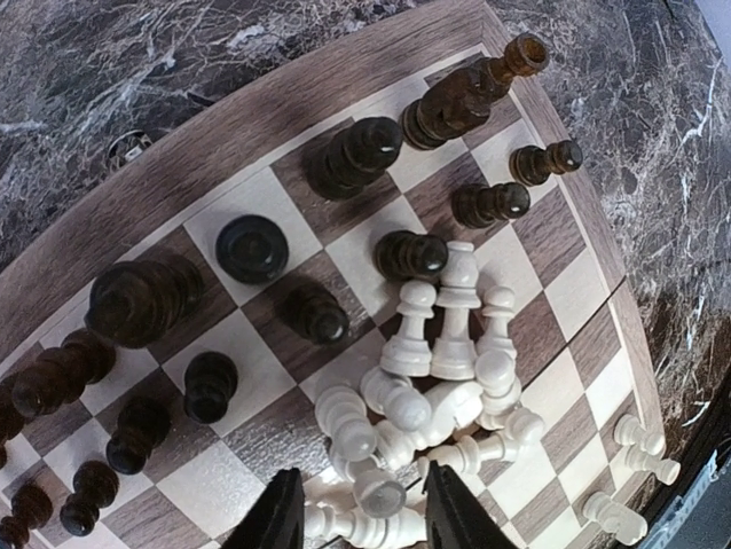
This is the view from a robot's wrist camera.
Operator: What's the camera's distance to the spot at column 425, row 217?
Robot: 12.6 cm
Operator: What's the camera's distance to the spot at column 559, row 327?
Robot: 14.5 cm
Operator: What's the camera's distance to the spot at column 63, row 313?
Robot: 9.4 cm
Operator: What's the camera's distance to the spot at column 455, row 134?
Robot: 10.6 cm
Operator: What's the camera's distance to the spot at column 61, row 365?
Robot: 7.0 cm
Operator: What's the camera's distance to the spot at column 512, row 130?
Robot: 13.4 cm
